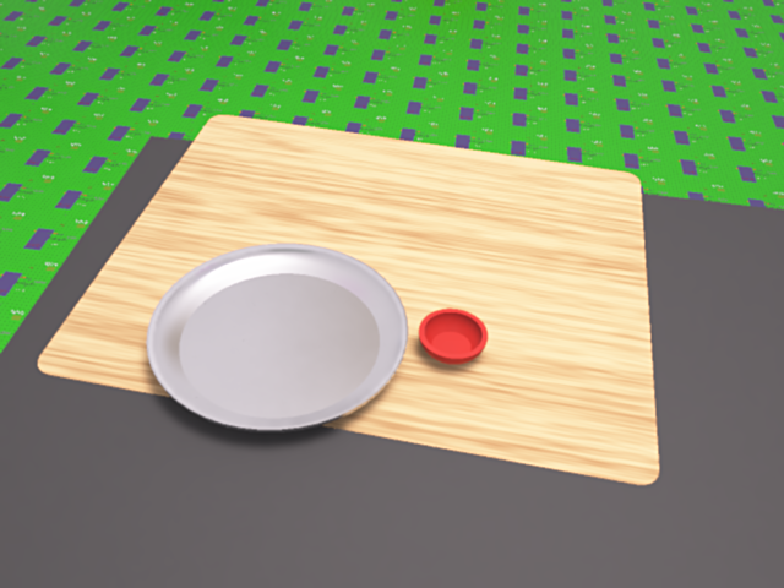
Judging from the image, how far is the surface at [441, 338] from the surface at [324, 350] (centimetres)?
10 cm
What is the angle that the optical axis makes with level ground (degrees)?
43 degrees
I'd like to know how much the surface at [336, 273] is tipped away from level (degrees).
22 degrees
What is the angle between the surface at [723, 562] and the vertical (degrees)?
90 degrees
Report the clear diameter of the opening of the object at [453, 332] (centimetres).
5 cm
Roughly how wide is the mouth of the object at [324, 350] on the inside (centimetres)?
20 cm
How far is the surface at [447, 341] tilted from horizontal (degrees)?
0 degrees
